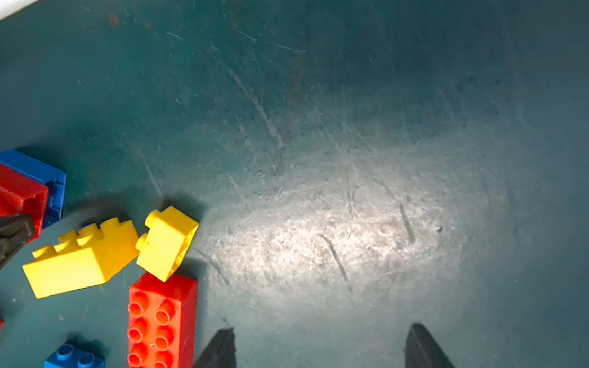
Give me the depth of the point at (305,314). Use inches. About 8.4 in
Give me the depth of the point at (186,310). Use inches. About 8.5 in
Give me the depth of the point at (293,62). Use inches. About 6.7 in
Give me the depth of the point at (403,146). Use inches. About 6.7 in
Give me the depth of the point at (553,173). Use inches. About 6.3 in
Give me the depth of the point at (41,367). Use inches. About 10.9 in
